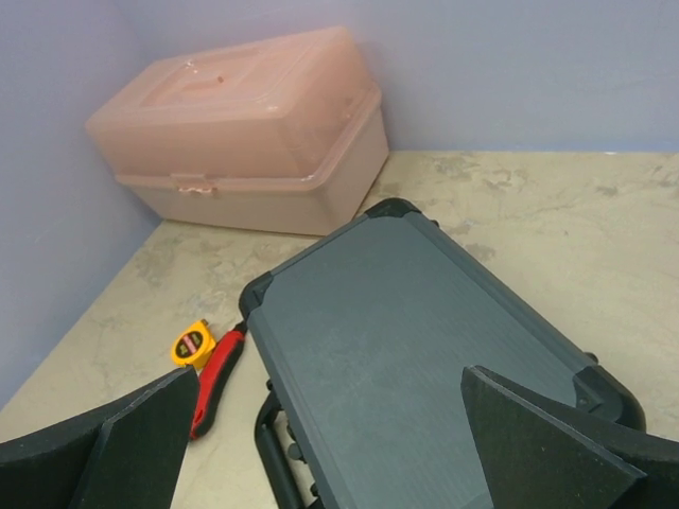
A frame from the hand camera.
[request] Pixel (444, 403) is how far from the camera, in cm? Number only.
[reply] 33.2
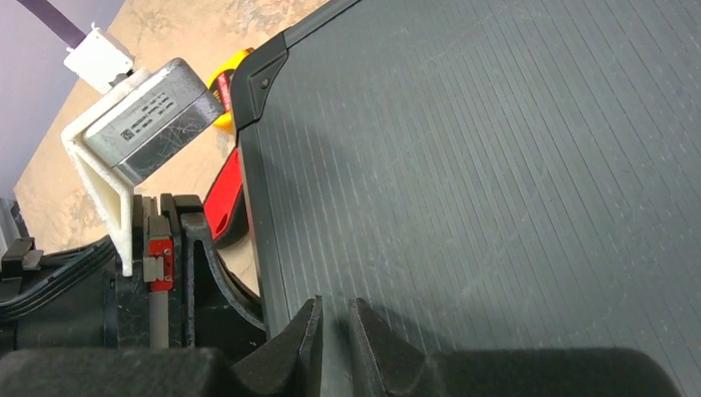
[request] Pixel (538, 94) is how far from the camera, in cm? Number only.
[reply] 13.3
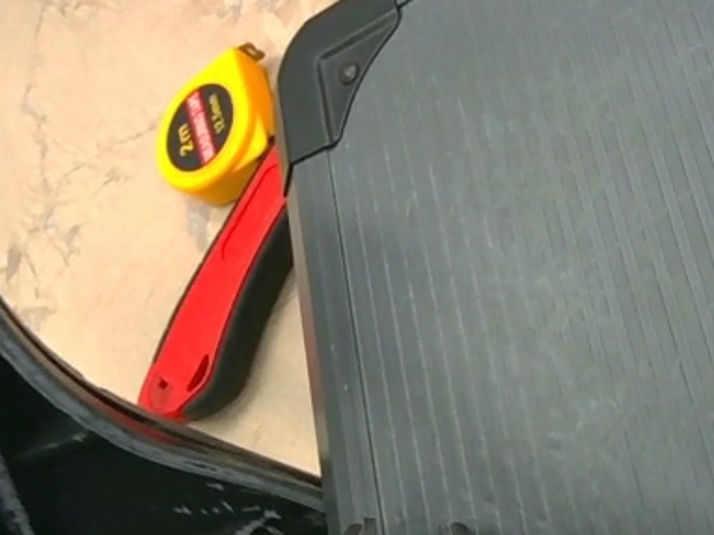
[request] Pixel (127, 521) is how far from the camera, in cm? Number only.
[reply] 16.8
